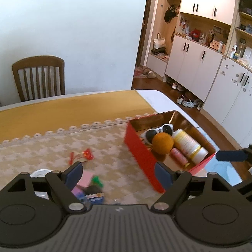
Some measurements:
As for the small pink tube at (178, 157) and the spot at (220, 100), the farther away is the spot at (220, 100).
Going straight from the spot at (128, 105) to the small pink tube at (178, 157) covers 0.9 feet.
In camera coordinates, the spot at (141, 175) has a depth of 1.0 feet.
The range from the camera to the spot at (214, 86) is 5.6 feet.
The photo places the spot at (122, 71) at a depth of 4.3 feet.
Along the camera's viewing axis, the spot at (194, 86) is 6.7 feet out.
The estimated depth of the spot at (128, 105) from the camera is 1.7 feet.
